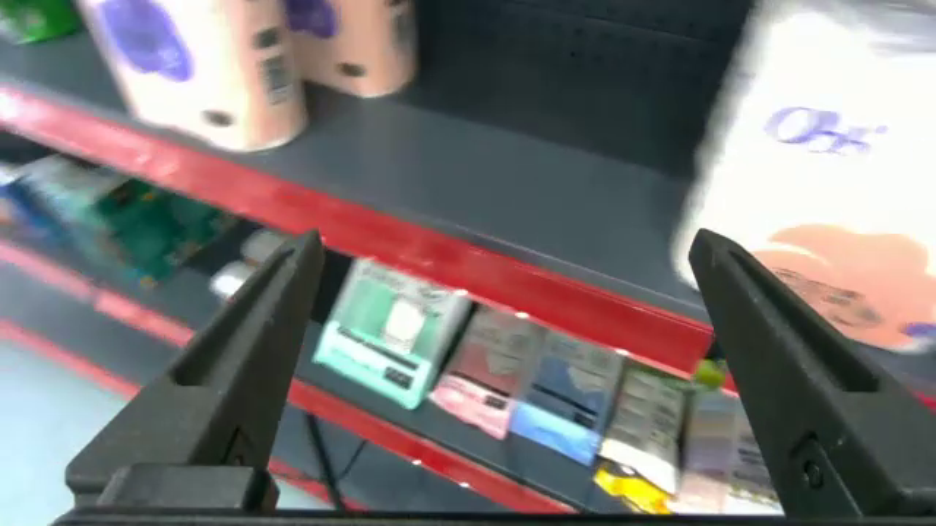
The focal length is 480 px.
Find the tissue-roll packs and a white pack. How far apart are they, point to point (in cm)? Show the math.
Tissue-roll packs: pixel (205, 66), depth ≈ 34.7 cm
White pack: pixel (834, 161), depth ≈ 21.9 cm
Gap across the image ≈ 36.9 cm
Depth gap = 34.7 − 21.9 = 12.8 cm
Straight-line distance = √(gap across the image² + depth gap²) = √(36.9² + 12.8²) = 39.1 cm
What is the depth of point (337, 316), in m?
0.724
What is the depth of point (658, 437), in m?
0.627
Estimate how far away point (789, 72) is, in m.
0.208
